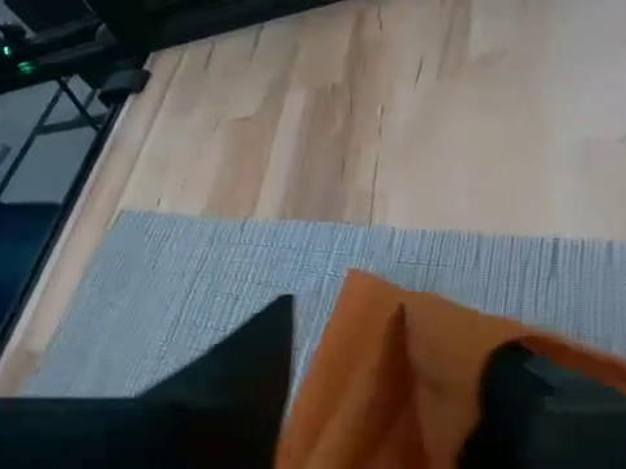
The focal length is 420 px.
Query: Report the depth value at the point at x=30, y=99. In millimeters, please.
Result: 2388 mm
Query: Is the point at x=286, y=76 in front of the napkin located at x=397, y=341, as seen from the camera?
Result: no
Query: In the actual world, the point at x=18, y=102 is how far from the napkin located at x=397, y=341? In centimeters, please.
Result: 296.9 cm
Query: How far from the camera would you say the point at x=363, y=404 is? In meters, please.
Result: 0.172 m
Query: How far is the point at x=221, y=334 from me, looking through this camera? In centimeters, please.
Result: 24.1 cm
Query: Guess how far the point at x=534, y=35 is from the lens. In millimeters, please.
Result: 261 mm
